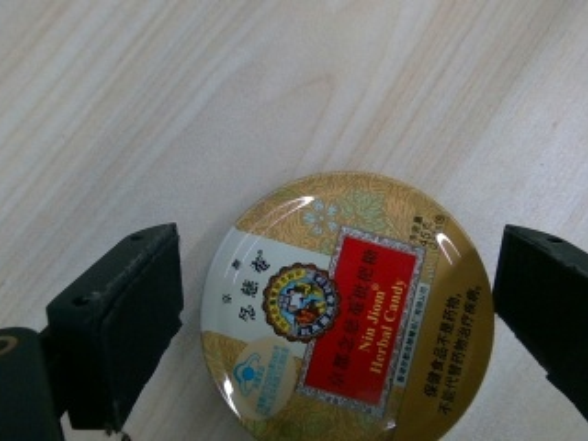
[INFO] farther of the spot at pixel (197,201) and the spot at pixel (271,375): The spot at pixel (197,201)
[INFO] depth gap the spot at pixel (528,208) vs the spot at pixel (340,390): 2.7 cm
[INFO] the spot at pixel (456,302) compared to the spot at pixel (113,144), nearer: The spot at pixel (456,302)
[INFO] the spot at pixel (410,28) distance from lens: 12.6 cm
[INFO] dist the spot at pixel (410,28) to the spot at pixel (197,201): 8.7 cm
